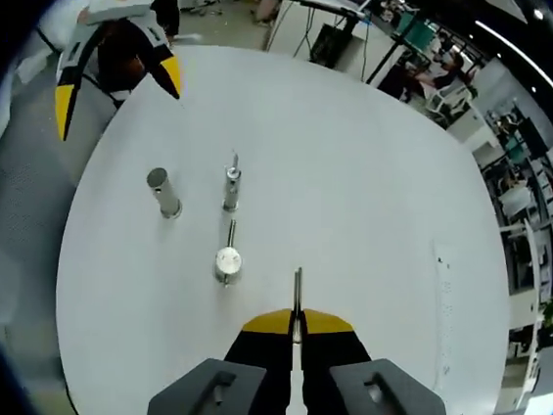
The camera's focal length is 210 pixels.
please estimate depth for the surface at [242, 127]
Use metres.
Around 0.282 metres.
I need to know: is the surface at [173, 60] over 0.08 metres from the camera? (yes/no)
yes
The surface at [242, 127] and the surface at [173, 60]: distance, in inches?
5.7 inches or so.
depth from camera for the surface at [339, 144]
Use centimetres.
Depth: 31.8 centimetres.
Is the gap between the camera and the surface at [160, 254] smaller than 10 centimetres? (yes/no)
no
